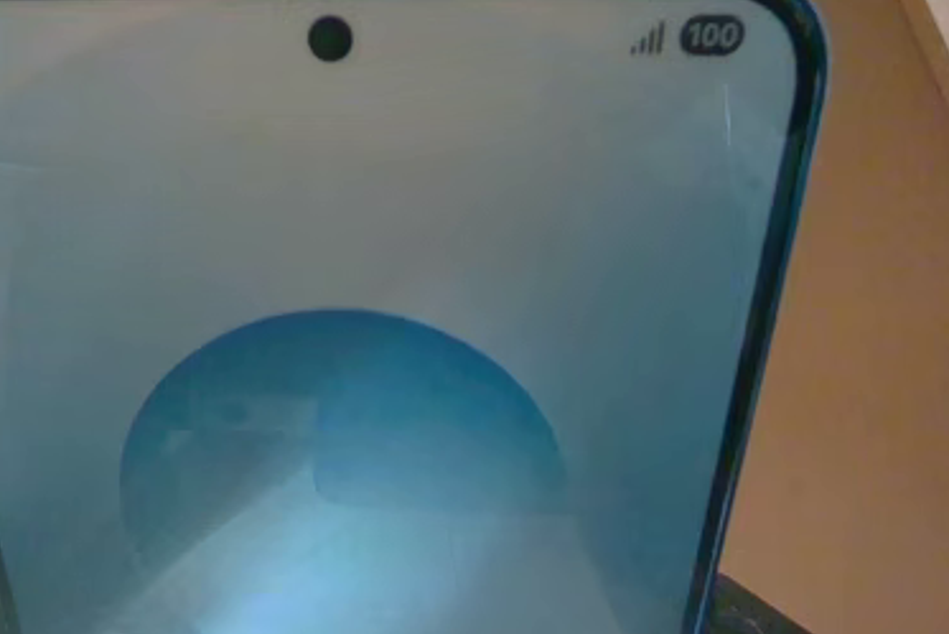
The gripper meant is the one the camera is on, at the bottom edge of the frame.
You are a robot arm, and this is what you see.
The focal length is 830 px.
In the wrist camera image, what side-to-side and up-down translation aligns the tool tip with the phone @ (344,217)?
left by 0.1 centimetres / up by 5.0 centimetres
